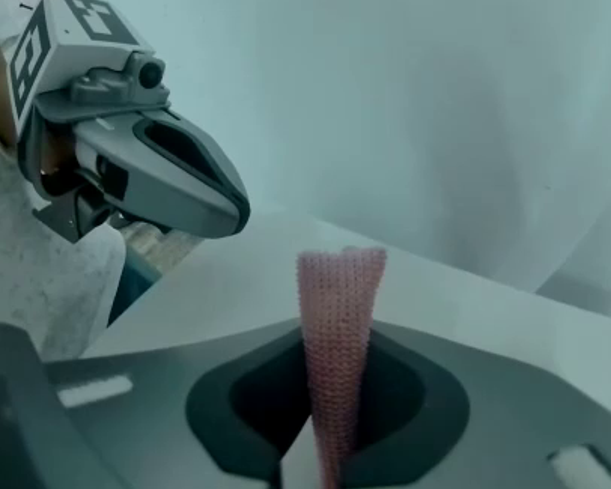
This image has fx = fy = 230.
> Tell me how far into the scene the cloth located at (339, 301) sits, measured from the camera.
Around 7.7 centimetres
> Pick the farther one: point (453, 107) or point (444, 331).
Point (453, 107)
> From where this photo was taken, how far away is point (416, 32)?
Around 22.9 centimetres
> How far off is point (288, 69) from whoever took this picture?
Around 39.3 centimetres
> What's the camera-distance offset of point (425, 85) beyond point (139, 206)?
Around 17.0 centimetres
